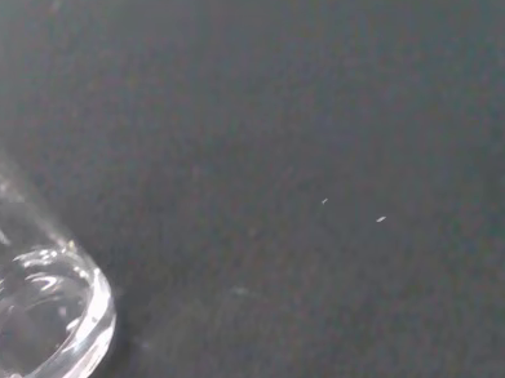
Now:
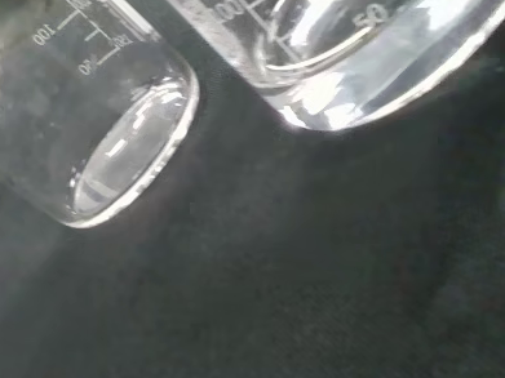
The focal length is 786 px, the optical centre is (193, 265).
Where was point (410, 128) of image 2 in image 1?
out of view
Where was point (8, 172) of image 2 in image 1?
out of view
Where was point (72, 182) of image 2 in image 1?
out of view
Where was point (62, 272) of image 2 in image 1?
out of view
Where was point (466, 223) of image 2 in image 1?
out of view
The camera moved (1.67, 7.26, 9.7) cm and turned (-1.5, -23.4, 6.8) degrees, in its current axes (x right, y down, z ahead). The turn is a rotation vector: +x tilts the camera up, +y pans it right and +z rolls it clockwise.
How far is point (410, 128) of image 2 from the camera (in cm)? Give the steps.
Match in image 1: out of view, so can't triangulate
Estimated depth: about 14.7 cm
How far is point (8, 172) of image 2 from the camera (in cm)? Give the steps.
Match in image 1: out of view, so can't triangulate
Estimated depth: about 22.7 cm
